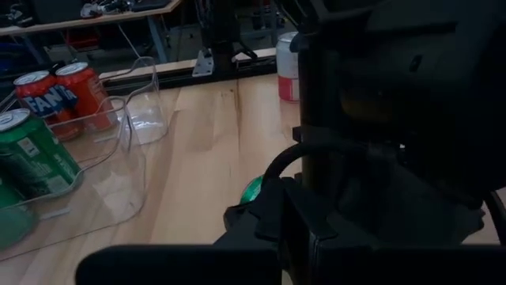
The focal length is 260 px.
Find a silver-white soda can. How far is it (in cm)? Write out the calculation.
Location: (285, 82)
Edges: (286, 33), (288, 101)
Size in the image = √((288 − 286)² + (101 − 33)²) = 68 px
Real size ≈ 12.5 cm
Distance = focal length × real size / size in the image = 260 × 12.5 / 68 = 47.8 cm
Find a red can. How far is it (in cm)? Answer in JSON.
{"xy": [39, 93], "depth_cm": 44.9}
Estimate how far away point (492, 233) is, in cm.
26.9
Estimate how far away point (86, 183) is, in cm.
40.6
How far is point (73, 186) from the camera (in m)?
0.39
